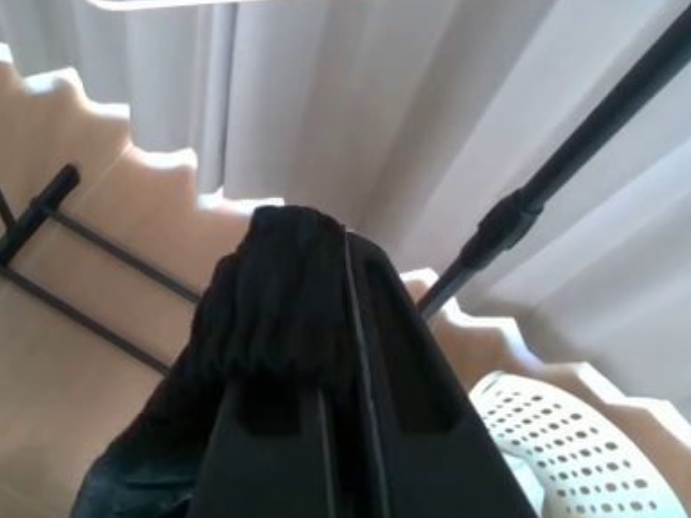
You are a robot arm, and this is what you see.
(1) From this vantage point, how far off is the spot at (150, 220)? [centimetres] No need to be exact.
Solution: 130 cm.
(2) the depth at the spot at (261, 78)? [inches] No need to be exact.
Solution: 40 in.
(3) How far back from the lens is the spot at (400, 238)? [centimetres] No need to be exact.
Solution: 120 cm.
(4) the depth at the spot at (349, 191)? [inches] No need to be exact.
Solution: 48 in.
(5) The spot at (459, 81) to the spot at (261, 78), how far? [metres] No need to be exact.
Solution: 0.34 m.
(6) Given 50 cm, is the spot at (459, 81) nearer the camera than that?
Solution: Nope.
